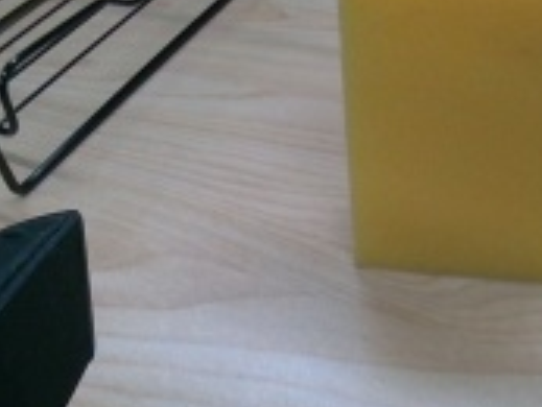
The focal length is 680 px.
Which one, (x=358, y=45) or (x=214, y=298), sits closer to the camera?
(x=358, y=45)

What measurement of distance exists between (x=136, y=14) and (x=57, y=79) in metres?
0.063

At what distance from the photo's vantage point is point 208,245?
242mm

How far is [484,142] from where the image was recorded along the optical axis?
177mm

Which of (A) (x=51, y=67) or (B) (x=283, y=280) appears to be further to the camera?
(A) (x=51, y=67)

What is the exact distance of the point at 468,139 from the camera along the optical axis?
0.581 ft

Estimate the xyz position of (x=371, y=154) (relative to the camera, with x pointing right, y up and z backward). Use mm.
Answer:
(28, 13, -188)

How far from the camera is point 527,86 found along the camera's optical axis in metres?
0.162

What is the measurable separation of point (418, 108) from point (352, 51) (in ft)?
0.075

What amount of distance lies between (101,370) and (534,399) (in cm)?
12.8

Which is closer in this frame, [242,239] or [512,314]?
[512,314]

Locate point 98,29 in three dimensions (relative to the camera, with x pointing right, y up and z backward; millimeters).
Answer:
(-89, 90, -362)

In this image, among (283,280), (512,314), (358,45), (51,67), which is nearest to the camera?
(358,45)

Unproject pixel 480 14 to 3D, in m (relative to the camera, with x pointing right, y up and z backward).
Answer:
(0.047, 0.043, -0.152)

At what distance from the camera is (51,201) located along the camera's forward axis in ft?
0.885

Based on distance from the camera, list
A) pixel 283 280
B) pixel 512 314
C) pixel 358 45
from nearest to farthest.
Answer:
pixel 358 45
pixel 512 314
pixel 283 280

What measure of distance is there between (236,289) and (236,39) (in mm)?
155

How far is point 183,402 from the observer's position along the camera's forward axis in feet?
0.656

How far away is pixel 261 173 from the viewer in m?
0.265

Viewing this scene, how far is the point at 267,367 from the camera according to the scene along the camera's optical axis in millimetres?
204

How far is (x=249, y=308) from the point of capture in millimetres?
220

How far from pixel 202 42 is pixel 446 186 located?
0.185 meters
